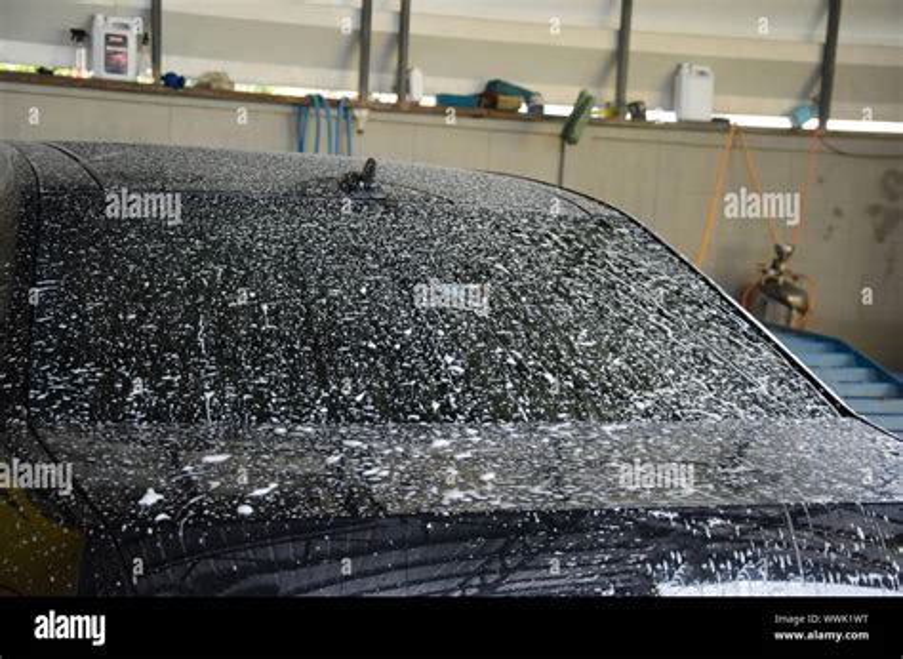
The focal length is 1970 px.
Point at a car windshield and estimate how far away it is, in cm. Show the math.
Pixel: (385, 317)
Opposite edges: (42, 299), (831, 408)
Size in the image = sqrt((831 - 42)**2 + (408 - 299)**2) = 796 px
Physical size ~ 145.0 cm
Depth = focal length * physical size / size in the image = 1970 * 145.0 / 796 = 358.9 cm
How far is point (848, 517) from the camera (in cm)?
309.9
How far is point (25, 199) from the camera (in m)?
3.656
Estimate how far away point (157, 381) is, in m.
3.399
